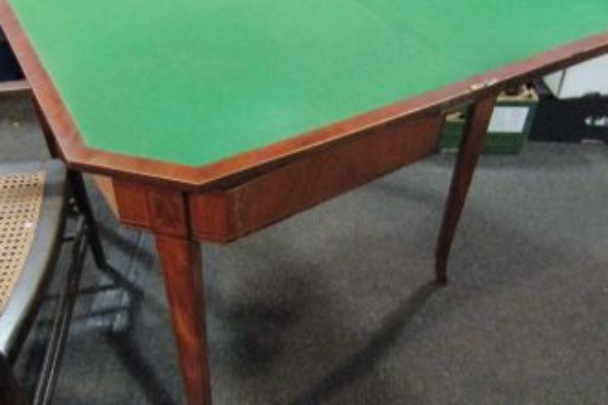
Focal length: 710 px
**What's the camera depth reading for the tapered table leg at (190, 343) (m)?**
about 1.57m

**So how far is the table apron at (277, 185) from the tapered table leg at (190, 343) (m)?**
about 0.44m

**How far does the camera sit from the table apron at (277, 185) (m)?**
about 1.38m

